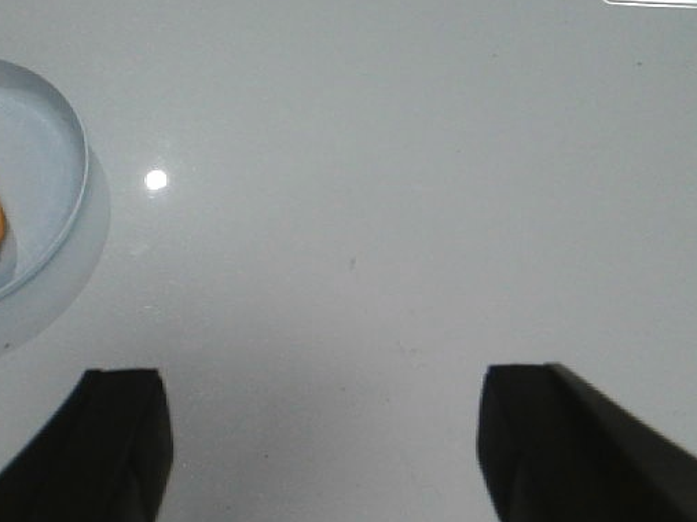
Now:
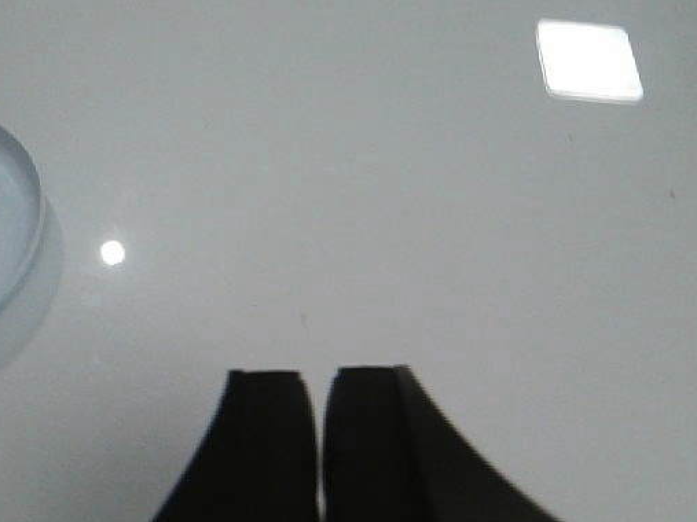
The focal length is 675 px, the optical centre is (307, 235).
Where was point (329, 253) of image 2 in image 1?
[373, 193]
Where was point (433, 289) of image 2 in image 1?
[483, 226]
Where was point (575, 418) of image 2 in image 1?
[634, 355]
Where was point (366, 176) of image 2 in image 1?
[411, 110]
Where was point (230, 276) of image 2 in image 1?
[273, 220]
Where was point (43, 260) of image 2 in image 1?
[89, 210]
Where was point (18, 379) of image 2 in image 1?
[72, 328]
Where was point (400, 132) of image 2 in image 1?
[446, 61]
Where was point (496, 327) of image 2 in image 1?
[550, 264]
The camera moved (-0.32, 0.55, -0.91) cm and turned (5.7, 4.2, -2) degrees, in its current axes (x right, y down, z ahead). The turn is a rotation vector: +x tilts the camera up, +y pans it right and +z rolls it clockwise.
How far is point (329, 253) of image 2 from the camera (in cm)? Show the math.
Match in image 1: (373, 193)
Lens distortion: small
Corrected for the turn = (373, 193) rotated by (-5.7, -4.2, 2) degrees = (323, 262)
Shift in y = 262 - 253 = 9 px, too small to triangulate
Depth: about 43.8 cm
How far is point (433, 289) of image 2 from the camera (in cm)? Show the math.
Match in image 1: (483, 226)
Lens distortion: small
Corrected for the turn = (483, 226) rotated by (-5.7, -4.2, 2) degrees = (431, 298)
Shift in y = 298 - 289 = 9 px, too small to triangulate
Depth: about 42.9 cm
